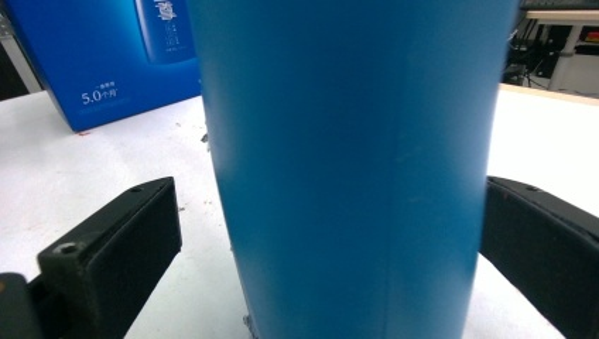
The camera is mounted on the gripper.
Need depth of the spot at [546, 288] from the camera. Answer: Roughly 2.8 in
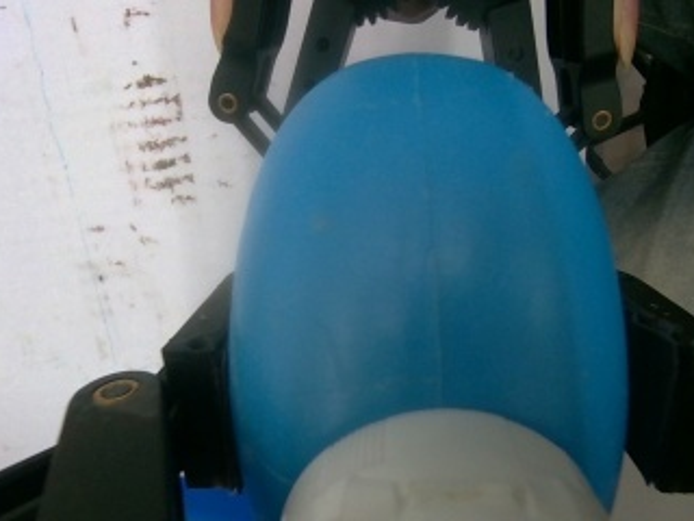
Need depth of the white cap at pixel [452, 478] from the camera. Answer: Roughly 1.9 in
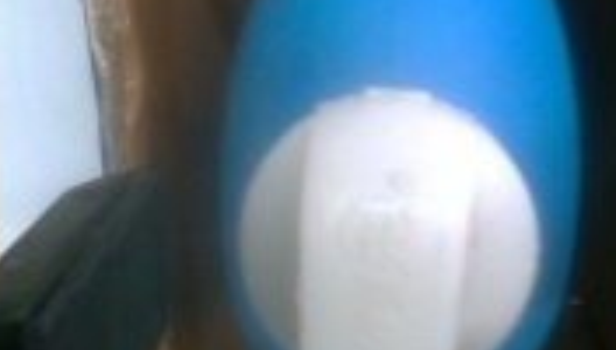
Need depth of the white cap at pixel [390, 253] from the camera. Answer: Roughly 2.4 in
